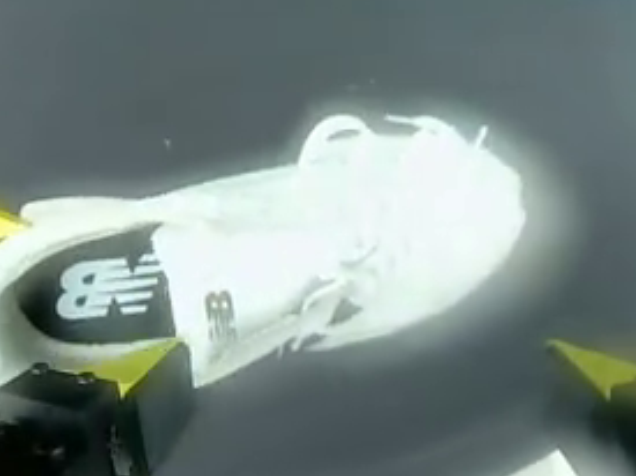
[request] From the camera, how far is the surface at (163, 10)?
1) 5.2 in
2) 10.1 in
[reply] 2)
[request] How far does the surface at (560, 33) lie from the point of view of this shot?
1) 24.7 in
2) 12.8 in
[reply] 2)
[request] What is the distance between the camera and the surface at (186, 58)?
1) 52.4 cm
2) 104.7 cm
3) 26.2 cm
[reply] 3)
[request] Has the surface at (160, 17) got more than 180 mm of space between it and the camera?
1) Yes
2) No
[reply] 1)
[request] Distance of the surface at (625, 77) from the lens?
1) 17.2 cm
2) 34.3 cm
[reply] 2)
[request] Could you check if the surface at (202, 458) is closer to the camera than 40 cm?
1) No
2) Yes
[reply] 2)
